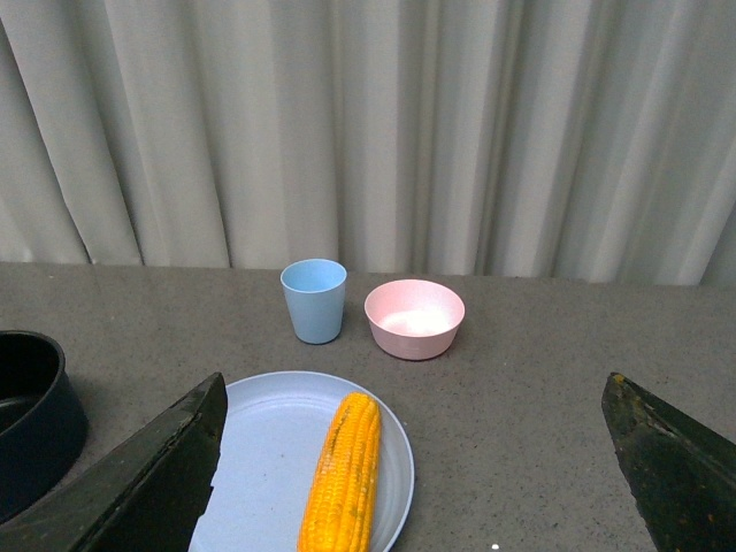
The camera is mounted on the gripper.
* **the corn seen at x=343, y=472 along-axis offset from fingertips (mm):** 149
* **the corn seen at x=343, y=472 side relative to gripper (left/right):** left
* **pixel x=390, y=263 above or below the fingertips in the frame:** above
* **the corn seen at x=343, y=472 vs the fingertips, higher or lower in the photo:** lower
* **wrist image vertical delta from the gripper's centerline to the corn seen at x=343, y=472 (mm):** 226 down
